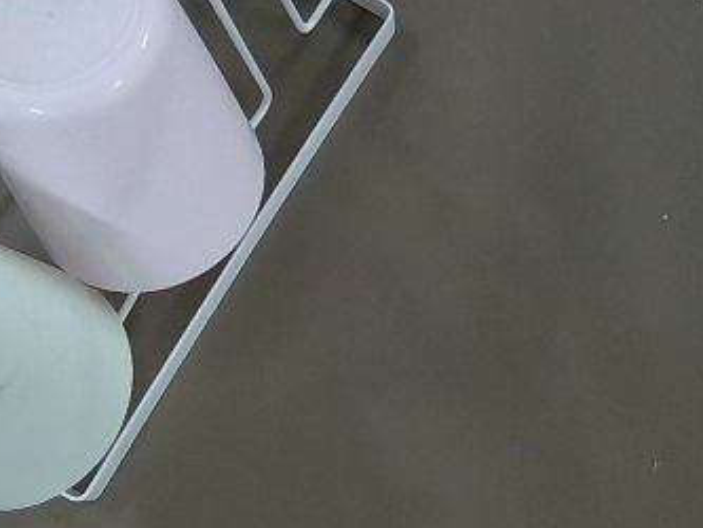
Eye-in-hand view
<question>Tell me how far into the scene the point at (x=119, y=495) sits, measured from the camera. Tell me briefly.</question>
<answer>Maybe 37.3 cm.</answer>
<question>Tell me the distance from the camera to the point at (x=467, y=127). Tell me briefly.</question>
<answer>39.7 cm or so.</answer>
<question>how far is the point at (x=469, y=427) from the point at (x=611, y=142) in real life
Tell me briefly.</question>
<answer>Straight line: 12.6 cm.</answer>
<question>Looking at this photo, what's the depth of the point at (x=159, y=514)? Tell me briefly.</question>
<answer>Approximately 37.0 cm.</answer>
<question>Is the camera more than 18 cm away from the point at (x=454, y=292)?</question>
<answer>yes</answer>
<question>So how far away from us is the point at (x=469, y=427) in this picture? Tell me briefly.</question>
<answer>Roughly 36.8 cm from the viewpoint.</answer>
